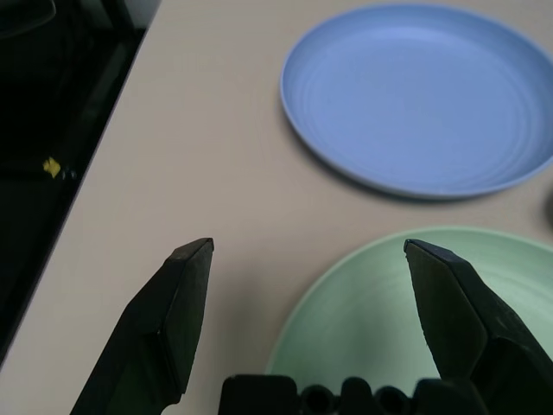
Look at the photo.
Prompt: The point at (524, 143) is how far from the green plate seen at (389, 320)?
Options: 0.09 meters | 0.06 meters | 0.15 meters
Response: 0.15 meters

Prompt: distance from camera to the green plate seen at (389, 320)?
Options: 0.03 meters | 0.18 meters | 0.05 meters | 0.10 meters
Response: 0.18 meters

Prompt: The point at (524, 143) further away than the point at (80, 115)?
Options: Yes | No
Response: No

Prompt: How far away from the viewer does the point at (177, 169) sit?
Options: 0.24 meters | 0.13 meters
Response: 0.24 meters

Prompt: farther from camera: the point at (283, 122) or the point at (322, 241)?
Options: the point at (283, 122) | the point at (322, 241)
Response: the point at (283, 122)

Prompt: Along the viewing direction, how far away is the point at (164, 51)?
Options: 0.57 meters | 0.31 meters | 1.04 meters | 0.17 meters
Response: 0.31 meters

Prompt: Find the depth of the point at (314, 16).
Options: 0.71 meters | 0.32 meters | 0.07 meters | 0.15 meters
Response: 0.32 meters

